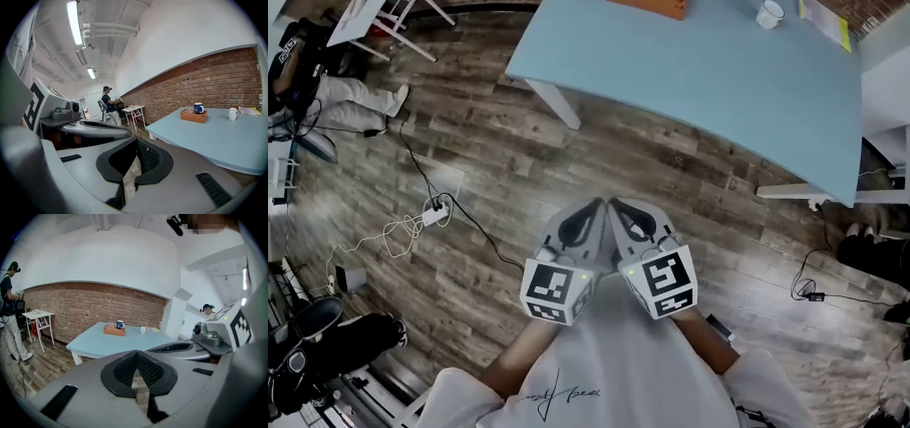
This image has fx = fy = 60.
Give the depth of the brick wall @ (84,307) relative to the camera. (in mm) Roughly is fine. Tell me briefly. The camera is 967 mm from the brick wall @ (84,307).
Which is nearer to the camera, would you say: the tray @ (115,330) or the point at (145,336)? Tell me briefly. The tray @ (115,330) is nearer the lens.
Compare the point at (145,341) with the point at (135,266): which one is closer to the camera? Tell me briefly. The nearer one is the point at (145,341).
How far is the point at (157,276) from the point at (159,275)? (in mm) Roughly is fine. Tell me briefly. Around 52 mm.
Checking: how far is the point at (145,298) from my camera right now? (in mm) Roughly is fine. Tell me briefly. Looks like 1146 mm.
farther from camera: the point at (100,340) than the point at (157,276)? nope
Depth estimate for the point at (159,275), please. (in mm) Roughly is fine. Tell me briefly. About 960 mm.
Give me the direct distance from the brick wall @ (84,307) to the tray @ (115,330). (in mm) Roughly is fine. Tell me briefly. Around 843 mm, point to point.
